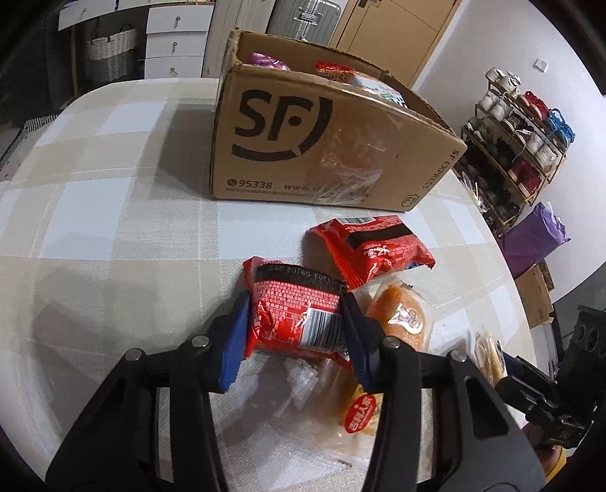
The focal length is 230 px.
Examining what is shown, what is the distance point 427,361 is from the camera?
68mm

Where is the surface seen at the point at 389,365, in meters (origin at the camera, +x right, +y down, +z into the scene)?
(0.032, 0.044, 0.068)

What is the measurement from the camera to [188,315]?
0.439 ft

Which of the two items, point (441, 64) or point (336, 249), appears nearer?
point (336, 249)

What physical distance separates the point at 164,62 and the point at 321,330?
6.035ft

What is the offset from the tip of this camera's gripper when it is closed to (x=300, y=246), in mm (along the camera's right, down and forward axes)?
(4, -28, 59)

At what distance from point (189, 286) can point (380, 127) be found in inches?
6.84

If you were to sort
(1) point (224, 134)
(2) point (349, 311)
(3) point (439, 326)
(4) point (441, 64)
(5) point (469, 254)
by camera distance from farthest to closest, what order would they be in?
(4) point (441, 64) > (5) point (469, 254) > (3) point (439, 326) > (1) point (224, 134) > (2) point (349, 311)

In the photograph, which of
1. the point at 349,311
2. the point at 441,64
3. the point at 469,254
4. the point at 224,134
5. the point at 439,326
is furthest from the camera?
the point at 441,64

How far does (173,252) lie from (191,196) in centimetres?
5.4

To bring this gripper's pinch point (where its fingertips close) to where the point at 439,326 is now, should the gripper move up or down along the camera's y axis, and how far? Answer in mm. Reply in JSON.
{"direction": "down", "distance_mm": 53}

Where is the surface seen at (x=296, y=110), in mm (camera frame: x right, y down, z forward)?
(0, -78, 127)

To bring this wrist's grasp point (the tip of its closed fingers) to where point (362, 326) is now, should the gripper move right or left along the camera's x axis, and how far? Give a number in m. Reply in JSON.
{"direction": "right", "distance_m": 0.028}

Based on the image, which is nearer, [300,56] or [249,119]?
[249,119]

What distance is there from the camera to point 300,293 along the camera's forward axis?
0.116 metres

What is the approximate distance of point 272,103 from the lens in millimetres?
120

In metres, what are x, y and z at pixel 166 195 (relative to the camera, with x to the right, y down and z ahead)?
(-0.110, -0.037, 0.174)

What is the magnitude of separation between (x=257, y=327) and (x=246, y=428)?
2.82 inches

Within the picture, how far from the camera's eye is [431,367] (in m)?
0.065

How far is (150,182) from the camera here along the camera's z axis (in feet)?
0.573

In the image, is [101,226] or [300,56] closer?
[101,226]

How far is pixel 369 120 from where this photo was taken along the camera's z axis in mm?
140

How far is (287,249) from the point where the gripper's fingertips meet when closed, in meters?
0.060

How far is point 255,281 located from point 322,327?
1.73 inches

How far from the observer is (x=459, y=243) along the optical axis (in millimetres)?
278

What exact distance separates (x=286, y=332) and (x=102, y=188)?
0.201m

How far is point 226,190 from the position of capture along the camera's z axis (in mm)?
177
